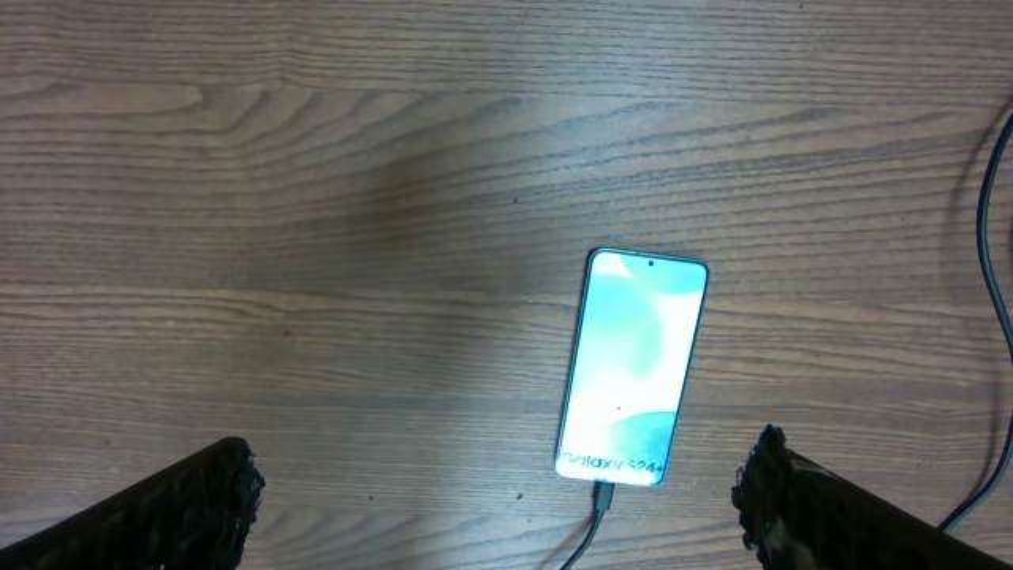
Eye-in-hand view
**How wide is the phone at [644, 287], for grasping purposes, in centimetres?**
about 7.5 cm

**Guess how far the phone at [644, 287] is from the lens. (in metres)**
about 0.319 m

